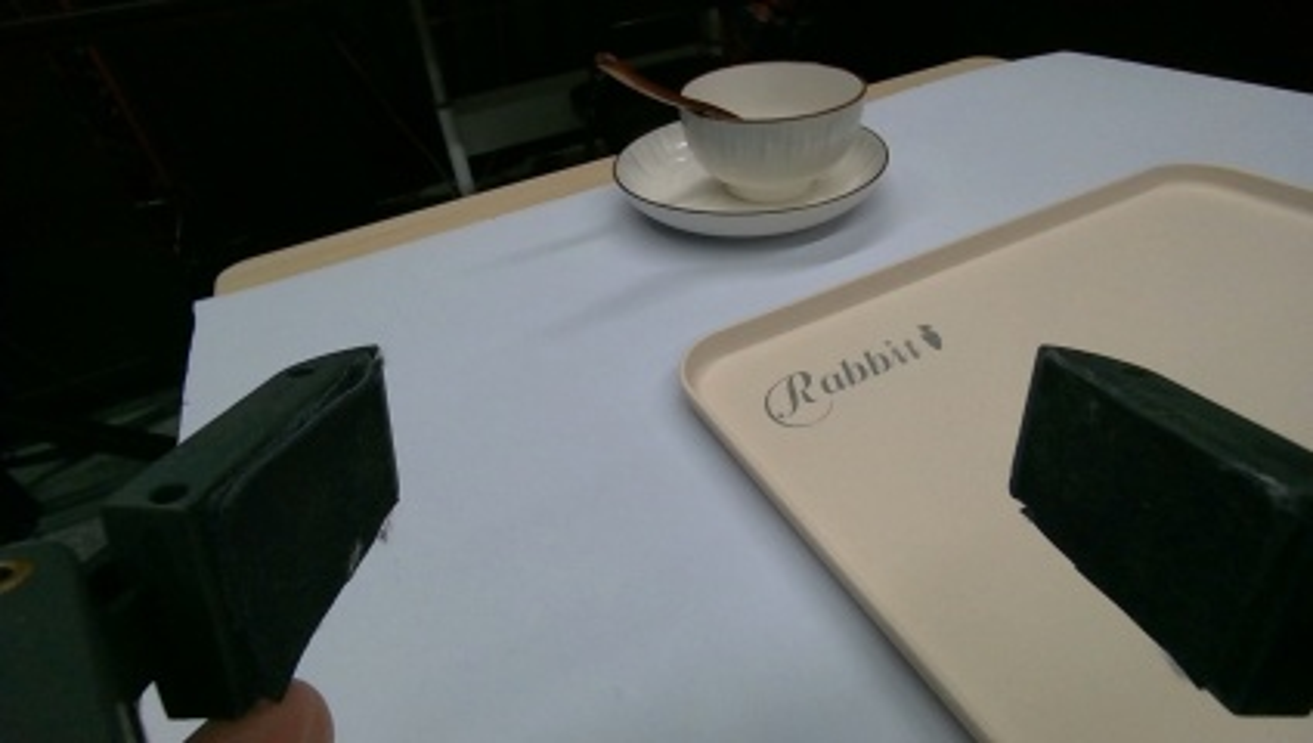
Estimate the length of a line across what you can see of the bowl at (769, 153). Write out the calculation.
Real size ~ 10.2 cm
Edges: (685, 133), (856, 133)
Size in the image = 856 - 685 = 171 px
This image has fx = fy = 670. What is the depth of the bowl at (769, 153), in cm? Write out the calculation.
Depth = focal length * real size / size in the image = 670 * 10.2 / 171 = 40.0 cm
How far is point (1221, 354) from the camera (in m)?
0.297
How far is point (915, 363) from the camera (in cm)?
31.1
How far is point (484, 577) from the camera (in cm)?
24.4
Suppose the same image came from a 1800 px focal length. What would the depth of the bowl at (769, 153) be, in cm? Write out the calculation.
Depth = focal length * real size / size in the image = 1800 * 10.2 / 171 = 107.4 cm
